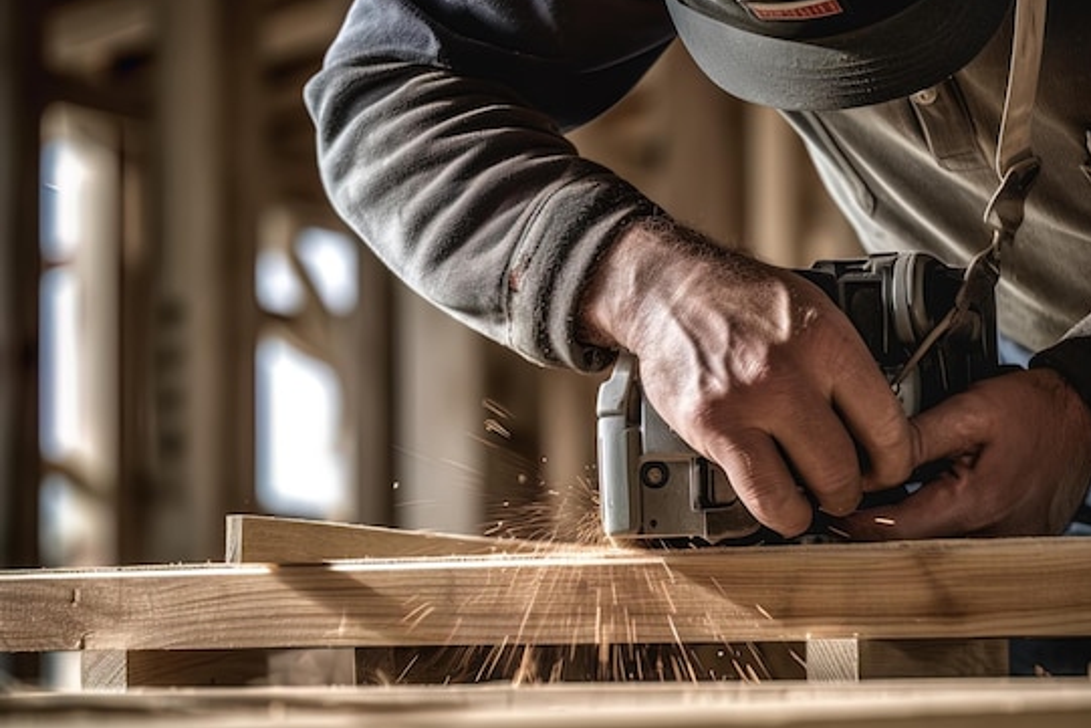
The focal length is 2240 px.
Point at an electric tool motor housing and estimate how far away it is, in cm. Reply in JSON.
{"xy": [702, 487], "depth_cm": 119.9}
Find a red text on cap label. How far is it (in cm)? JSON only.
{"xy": [791, 9], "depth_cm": 122.9}
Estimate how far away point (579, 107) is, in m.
1.590
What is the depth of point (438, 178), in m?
1.379
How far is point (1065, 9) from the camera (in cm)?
135.4
